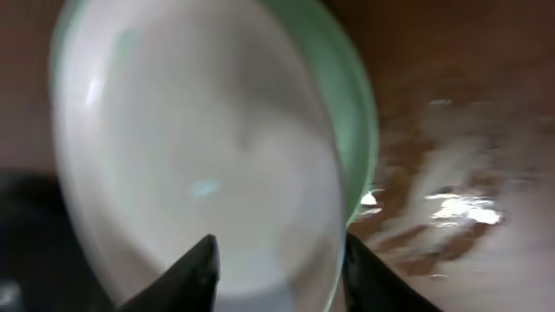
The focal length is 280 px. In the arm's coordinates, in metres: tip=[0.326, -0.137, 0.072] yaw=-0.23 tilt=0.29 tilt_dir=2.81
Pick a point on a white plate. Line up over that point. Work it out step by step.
White plate: pixel (199, 148)
Going straight down, the gripper lands at: (316, 159)
Error right in the image ≈ -0.076 m
Error up in the image ≈ 0.000 m
Image right, in the arm's axes = (cos(yaw), sin(yaw)) = (cos(-0.23), sin(-0.23)) = (0.974, -0.228)
Image up, in the arm's axes = (-sin(yaw), cos(yaw)) = (0.228, 0.974)
Move = error right * image right + error up * image up = -0.076 * (0.974, -0.228) + 0.000 * (0.228, 0.974) = (-0.074, 0.017) m
Target = tip + move = (0.326, -0.137) + (-0.074, 0.017) = (0.252, -0.120) m
Length of the move = sqrt((-0.074)^2 + 0.017^2) = 0.076 m
Already lined up (within 0.02 m)? 0.076 >= 0.02, so no
